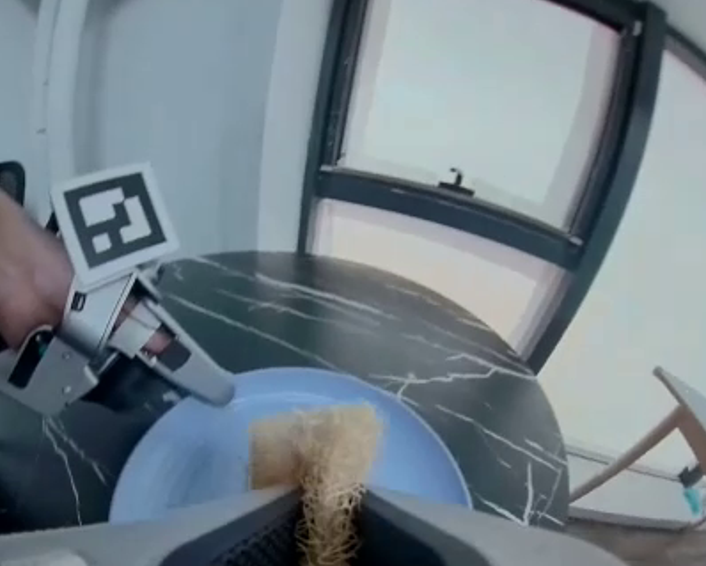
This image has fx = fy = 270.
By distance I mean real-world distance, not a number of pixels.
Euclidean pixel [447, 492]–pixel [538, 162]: 0.966 m
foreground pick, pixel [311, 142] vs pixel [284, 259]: pixel [284, 259]
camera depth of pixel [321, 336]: 0.370 m
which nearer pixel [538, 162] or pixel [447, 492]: pixel [447, 492]
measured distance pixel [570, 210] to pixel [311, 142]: 0.844 m
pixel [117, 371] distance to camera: 0.148 m
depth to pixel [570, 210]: 0.766 m
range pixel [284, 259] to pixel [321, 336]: 0.328 m
